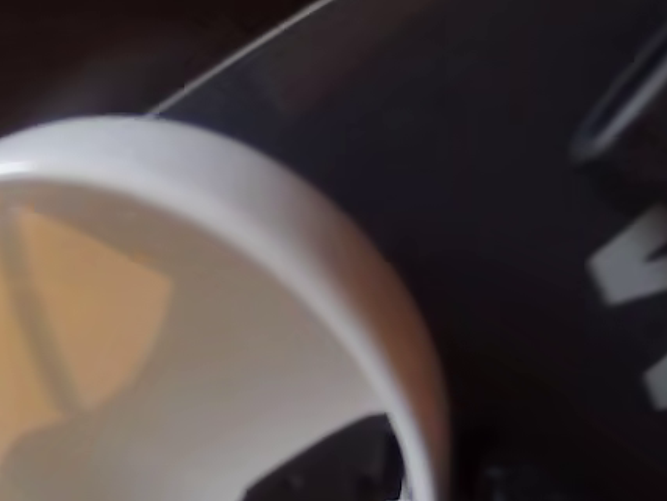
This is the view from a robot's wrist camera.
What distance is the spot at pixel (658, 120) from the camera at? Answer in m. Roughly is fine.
0.11 m from the camera.

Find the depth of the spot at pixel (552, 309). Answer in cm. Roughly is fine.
12 cm.

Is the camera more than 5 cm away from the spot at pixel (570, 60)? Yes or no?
Yes.

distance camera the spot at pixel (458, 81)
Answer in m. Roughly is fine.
Roughly 0.11 m.

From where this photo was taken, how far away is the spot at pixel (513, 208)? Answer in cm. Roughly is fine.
Estimated at 12 cm.

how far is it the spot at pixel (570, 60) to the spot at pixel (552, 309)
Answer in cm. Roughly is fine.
That's roughly 5 cm.

